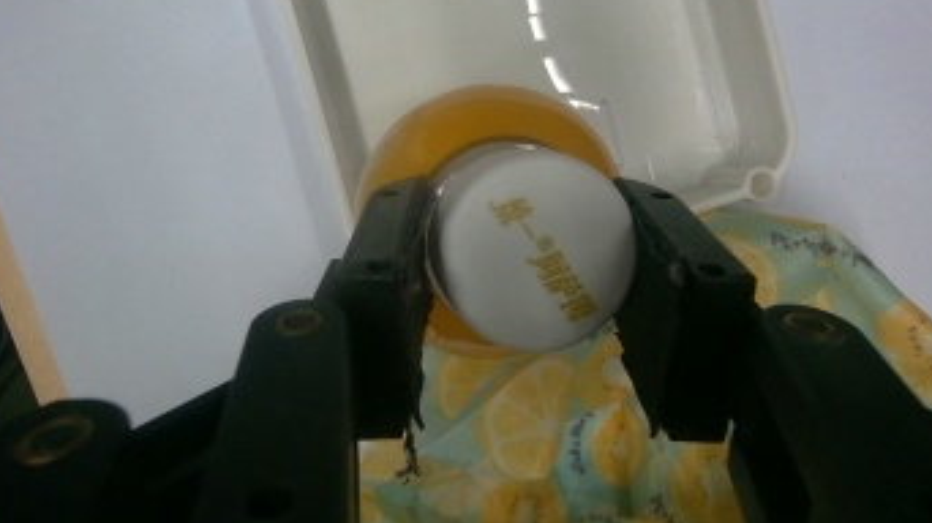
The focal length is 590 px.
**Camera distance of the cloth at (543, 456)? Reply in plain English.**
Depth: 211 mm.

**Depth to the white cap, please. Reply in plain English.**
Its depth is about 92 mm.

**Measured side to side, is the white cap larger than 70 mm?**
no

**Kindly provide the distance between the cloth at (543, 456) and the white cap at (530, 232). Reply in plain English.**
Estimated: 149 mm.

